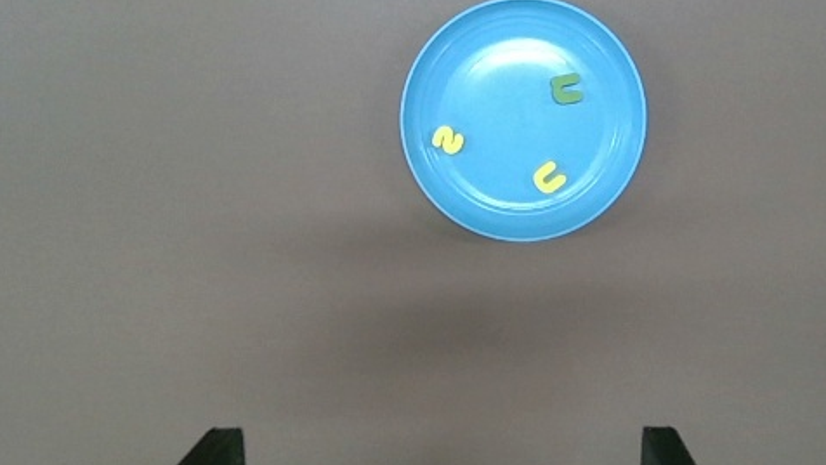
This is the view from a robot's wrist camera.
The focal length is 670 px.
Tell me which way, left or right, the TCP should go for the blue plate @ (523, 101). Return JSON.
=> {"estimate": "right"}
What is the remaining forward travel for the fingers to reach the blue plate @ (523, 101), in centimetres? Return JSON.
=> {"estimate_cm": 40.3}
